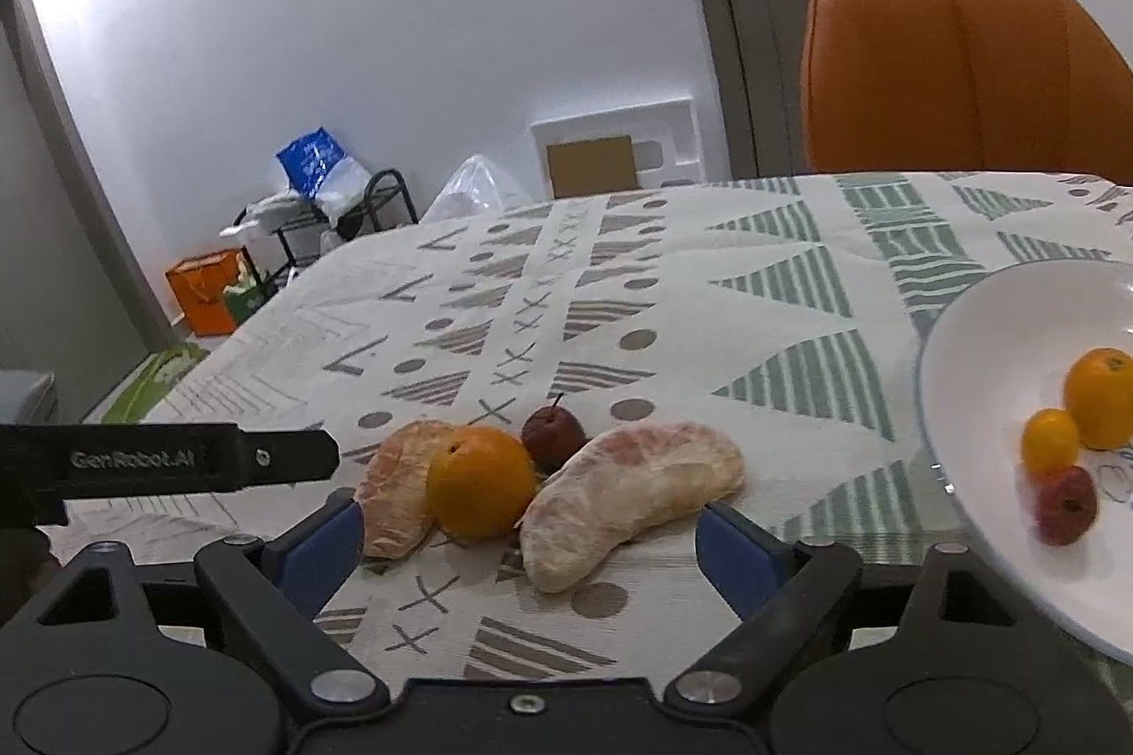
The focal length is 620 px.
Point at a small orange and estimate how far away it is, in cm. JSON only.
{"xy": [479, 479], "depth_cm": 21.6}
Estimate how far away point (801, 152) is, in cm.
147.8
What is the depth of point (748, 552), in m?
0.104
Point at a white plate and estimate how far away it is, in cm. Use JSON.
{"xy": [999, 351], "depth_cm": 19.4}
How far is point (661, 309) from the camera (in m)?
0.311
